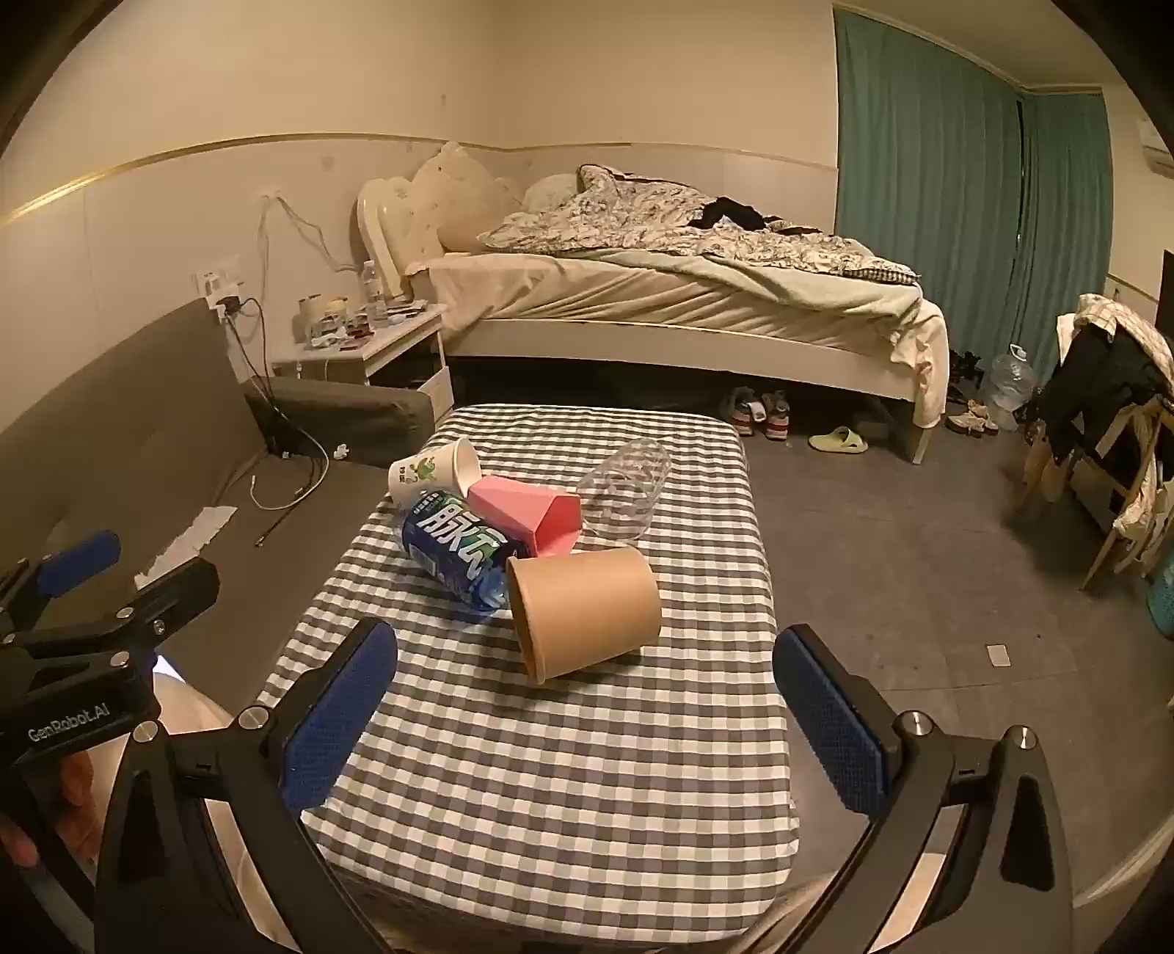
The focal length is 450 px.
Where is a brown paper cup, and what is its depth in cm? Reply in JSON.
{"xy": [580, 607], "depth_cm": 26.9}
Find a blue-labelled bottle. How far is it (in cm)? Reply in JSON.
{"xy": [450, 541], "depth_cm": 32.9}
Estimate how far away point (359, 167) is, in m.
1.207
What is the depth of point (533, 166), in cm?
234.4
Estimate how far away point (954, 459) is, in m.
1.469
